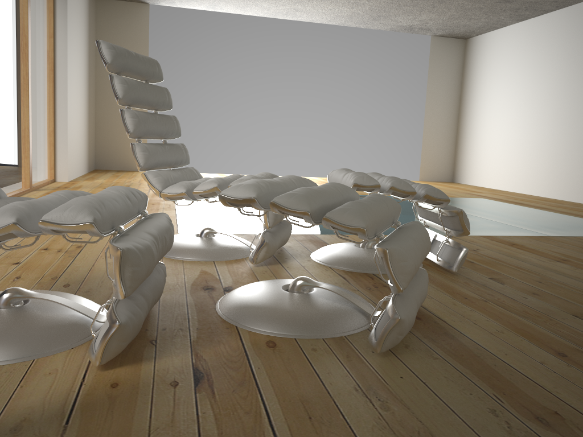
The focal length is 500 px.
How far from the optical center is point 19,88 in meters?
4.14

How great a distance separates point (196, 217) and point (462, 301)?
2127 millimetres

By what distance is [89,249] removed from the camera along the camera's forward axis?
240cm

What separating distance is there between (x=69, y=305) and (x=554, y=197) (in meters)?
6.56

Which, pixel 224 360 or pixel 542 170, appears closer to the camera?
pixel 224 360

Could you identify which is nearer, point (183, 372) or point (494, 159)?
point (183, 372)

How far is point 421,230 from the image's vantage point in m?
1.66

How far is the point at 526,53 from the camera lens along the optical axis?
7155 millimetres

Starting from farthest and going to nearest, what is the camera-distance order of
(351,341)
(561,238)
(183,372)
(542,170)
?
1. (542,170)
2. (561,238)
3. (351,341)
4. (183,372)

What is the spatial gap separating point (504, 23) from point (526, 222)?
445 centimetres

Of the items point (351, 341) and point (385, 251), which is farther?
point (351, 341)

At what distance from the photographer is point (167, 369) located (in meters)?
1.21

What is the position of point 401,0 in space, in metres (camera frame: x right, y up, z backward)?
(1.42, 2.63, -6.52)

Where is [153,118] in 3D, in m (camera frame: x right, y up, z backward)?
(-0.67, 0.41, -2.45)

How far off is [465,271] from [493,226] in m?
1.63

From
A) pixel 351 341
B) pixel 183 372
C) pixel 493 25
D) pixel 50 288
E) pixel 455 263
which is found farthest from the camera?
pixel 493 25

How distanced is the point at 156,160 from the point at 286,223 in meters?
0.74

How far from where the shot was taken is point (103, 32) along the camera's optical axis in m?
7.28

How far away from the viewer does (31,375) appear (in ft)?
3.78

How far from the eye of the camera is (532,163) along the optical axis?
6986 mm

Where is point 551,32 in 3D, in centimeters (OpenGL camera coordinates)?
(345, 227, -669)

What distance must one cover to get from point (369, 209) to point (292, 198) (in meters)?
0.22

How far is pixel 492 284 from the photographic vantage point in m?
2.16
